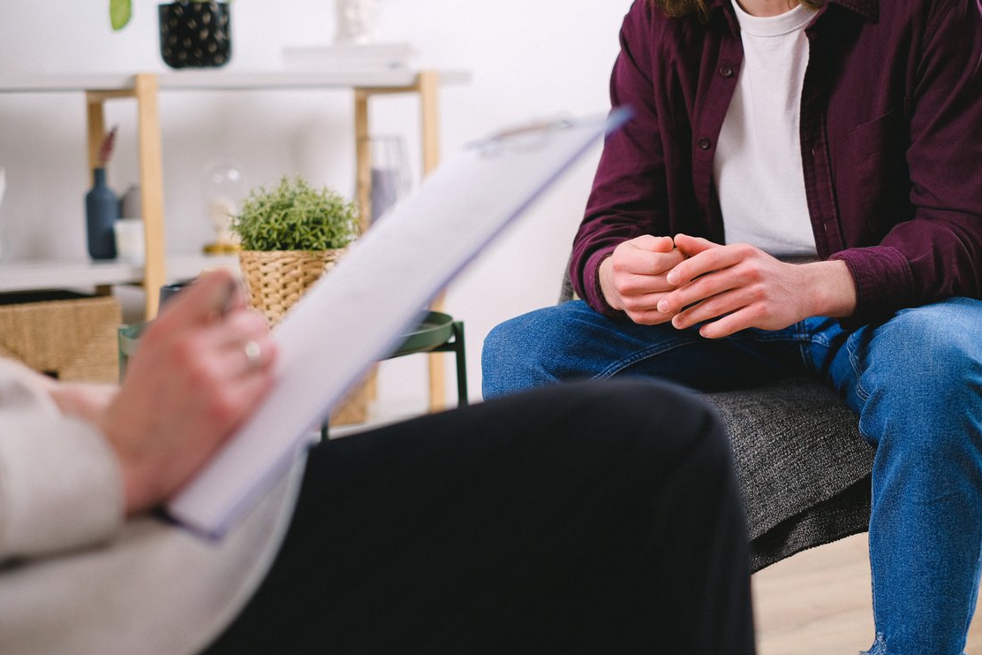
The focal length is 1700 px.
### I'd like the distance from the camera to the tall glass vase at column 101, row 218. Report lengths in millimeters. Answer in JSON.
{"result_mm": 2862}

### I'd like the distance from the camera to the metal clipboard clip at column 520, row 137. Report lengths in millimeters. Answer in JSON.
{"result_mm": 1186}

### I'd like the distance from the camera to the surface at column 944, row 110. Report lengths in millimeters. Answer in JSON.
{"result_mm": 1813}

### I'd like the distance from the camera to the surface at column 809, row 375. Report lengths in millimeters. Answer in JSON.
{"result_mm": 1918}

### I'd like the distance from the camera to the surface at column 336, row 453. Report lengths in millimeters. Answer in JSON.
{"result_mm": 1193}

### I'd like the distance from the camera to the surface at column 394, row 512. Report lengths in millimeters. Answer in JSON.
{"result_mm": 1153}

